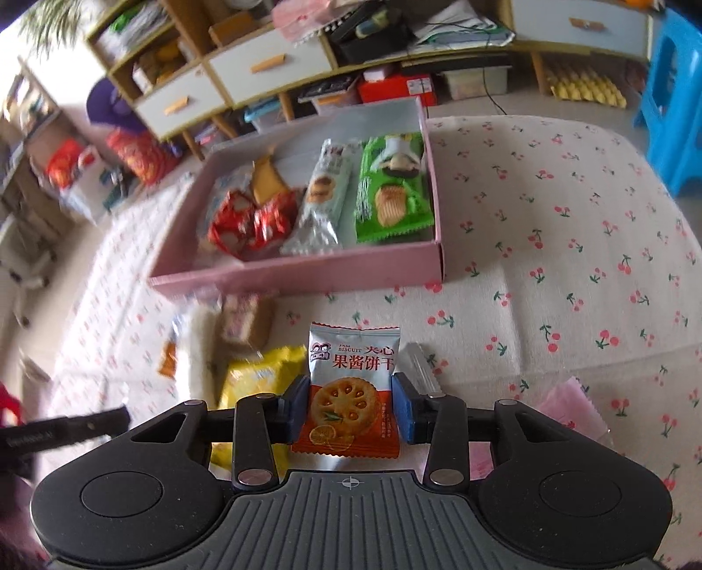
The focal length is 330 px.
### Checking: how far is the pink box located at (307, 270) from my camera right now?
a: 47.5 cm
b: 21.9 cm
b: 21.9 cm

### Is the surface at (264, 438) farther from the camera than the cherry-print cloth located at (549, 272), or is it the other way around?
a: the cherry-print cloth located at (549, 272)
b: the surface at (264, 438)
a: the cherry-print cloth located at (549, 272)

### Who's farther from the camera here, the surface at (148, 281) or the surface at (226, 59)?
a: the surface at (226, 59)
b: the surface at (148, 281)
a: the surface at (226, 59)

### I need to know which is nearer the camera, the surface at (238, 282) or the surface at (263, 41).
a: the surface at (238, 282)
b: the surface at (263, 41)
a: the surface at (238, 282)

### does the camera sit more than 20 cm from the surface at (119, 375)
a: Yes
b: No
a: Yes

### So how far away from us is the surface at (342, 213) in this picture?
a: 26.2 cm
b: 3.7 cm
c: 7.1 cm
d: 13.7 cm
a: 26.2 cm

